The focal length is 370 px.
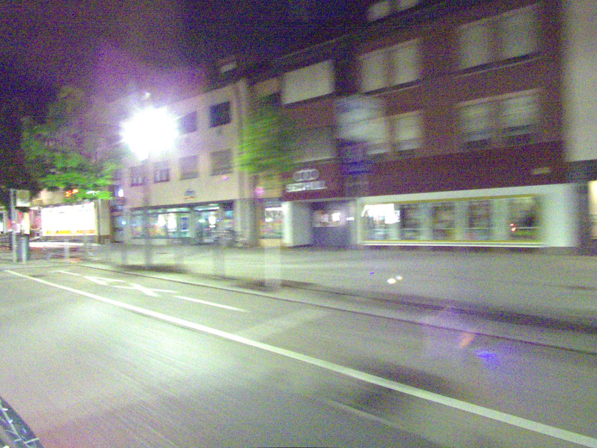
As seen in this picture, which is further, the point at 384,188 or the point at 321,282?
the point at 384,188

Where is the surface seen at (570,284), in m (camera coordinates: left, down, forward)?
(-6.06, 1.30, 8.35)

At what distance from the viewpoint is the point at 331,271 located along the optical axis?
1131 cm

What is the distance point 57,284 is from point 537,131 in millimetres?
15778

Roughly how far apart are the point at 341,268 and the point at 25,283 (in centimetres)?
905

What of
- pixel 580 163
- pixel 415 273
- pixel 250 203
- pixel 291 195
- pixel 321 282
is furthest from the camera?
pixel 250 203

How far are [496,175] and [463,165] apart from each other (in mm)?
1240

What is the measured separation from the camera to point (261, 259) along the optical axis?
50.6ft

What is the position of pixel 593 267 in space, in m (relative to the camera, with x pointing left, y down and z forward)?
(-8.12, 1.15, 10.32)

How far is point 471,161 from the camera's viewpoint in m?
14.2

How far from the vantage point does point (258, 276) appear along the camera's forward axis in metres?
10.4

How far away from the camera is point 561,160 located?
12643 millimetres

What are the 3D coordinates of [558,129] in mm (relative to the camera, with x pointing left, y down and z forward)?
(-8777, -3094, 12634)

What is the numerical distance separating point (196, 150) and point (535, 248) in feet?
60.2

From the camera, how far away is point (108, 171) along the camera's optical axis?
614 inches

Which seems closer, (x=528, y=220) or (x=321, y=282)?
(x=321, y=282)

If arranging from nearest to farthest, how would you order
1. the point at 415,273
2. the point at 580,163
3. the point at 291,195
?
the point at 415,273 < the point at 580,163 < the point at 291,195

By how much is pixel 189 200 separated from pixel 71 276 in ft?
40.0

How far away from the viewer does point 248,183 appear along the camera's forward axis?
20745 millimetres

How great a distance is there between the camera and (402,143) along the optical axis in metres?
15.8

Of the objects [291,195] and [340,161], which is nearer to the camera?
[340,161]

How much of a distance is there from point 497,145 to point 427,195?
9.94 feet

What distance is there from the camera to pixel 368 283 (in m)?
8.86
